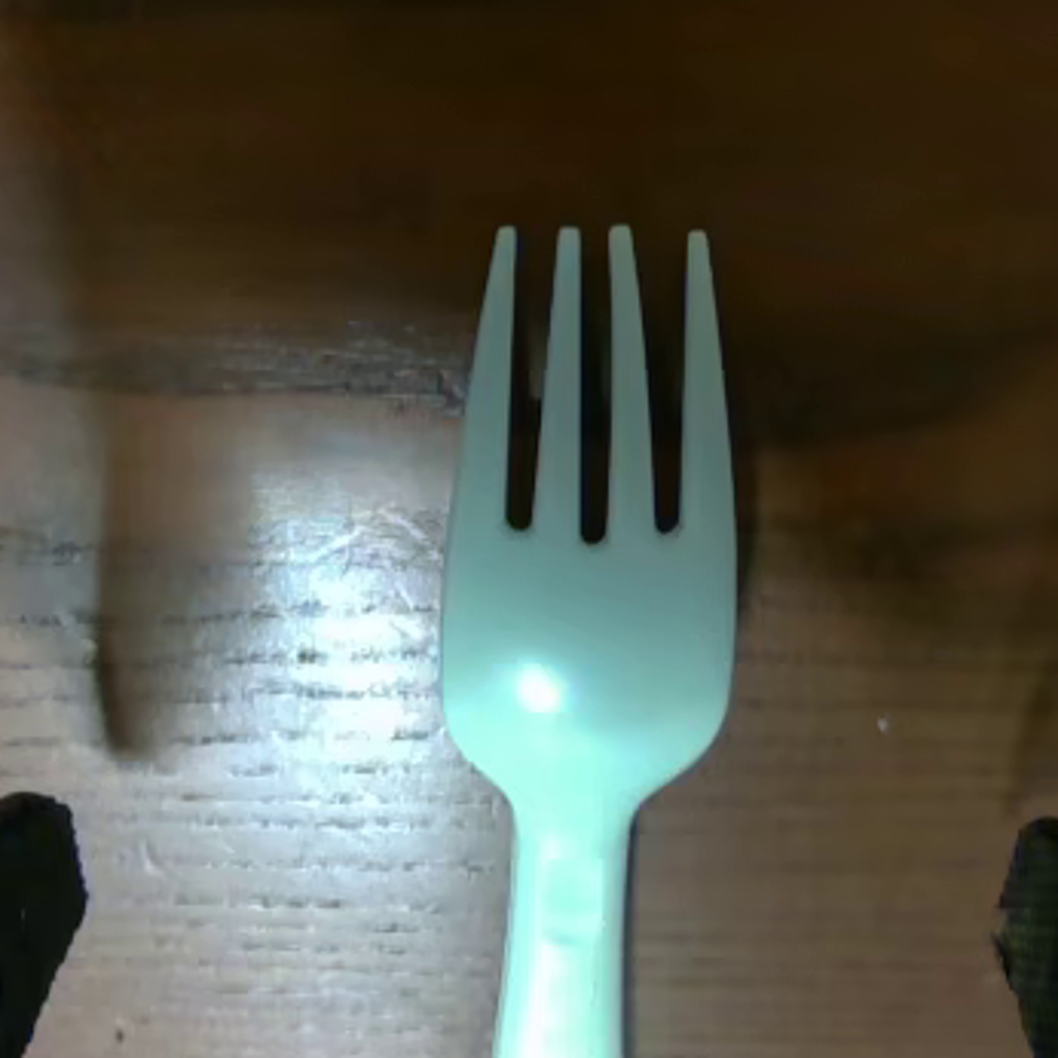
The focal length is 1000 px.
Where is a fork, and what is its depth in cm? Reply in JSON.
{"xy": [582, 591], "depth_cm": 8.6}
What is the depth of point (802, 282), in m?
0.083
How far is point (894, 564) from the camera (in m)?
0.095
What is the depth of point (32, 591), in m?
0.098
